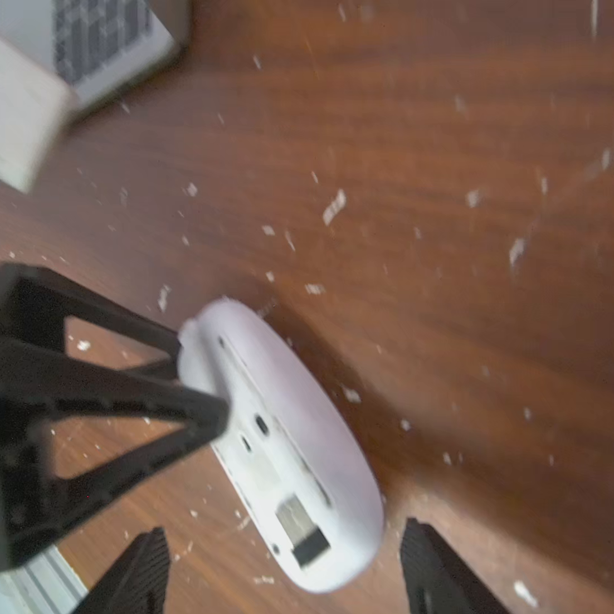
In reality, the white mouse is 5.2 centimetres wide.
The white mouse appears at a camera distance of 13.4 centimetres.
